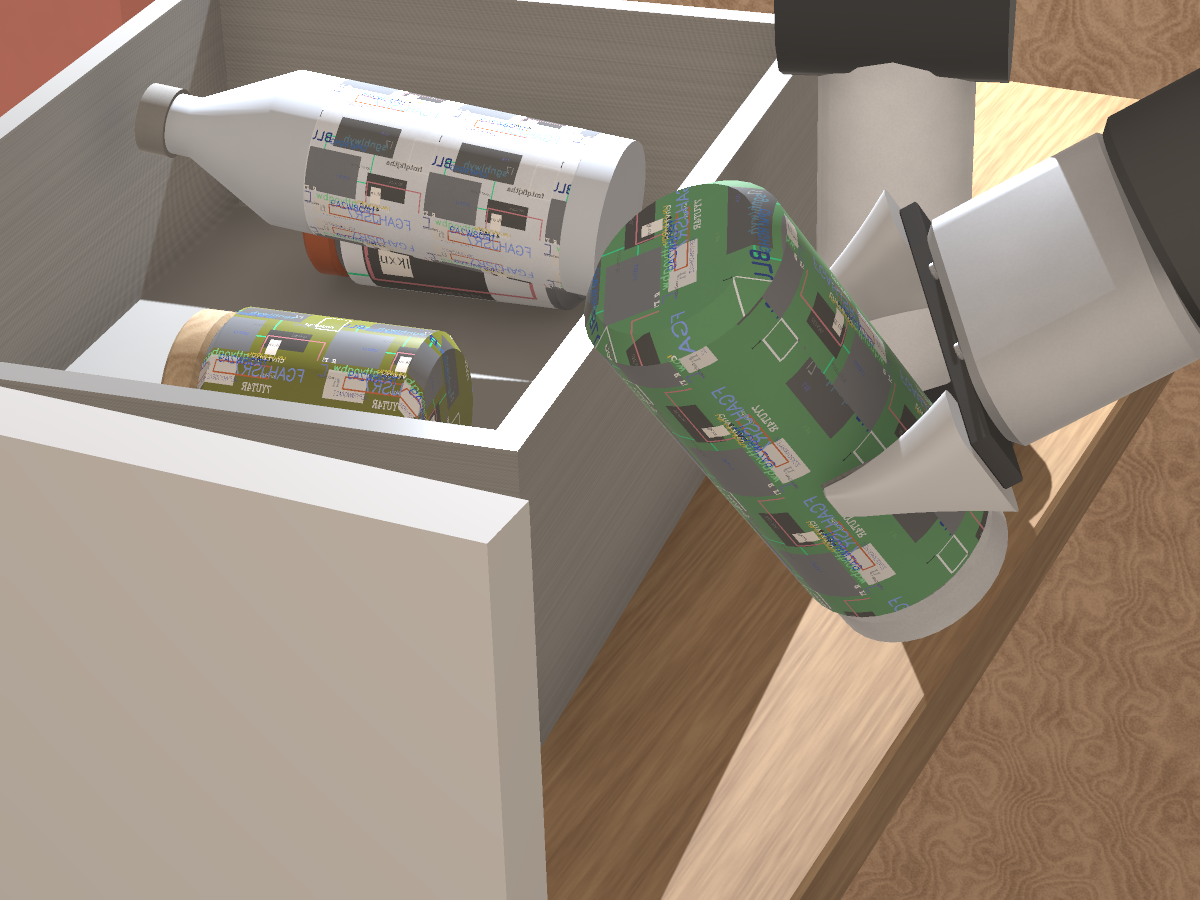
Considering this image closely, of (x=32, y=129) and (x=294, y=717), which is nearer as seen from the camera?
(x=294, y=717)

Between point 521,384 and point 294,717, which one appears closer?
point 294,717

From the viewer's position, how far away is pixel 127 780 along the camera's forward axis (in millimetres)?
692

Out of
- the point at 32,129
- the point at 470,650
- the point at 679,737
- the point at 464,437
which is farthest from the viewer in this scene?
the point at 32,129

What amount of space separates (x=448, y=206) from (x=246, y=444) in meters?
0.517

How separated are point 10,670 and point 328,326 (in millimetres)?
406

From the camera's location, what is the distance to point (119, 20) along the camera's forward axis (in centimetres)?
244.8

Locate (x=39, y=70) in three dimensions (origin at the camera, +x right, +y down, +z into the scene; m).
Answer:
(-0.495, -0.335, 2.512)

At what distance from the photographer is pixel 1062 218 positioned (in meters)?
0.779

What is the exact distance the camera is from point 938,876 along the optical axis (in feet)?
6.396

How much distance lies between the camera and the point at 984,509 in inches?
30.31

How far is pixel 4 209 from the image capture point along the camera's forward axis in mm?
1151

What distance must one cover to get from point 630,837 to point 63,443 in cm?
32.6

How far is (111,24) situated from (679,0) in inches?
34.28

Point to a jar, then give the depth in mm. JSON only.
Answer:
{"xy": [783, 401], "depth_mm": 762}

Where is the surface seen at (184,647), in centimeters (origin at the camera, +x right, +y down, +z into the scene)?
(-9.7, 4.6, 66.2)

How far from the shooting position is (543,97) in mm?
1283

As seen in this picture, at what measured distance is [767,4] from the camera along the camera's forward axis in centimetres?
170.2
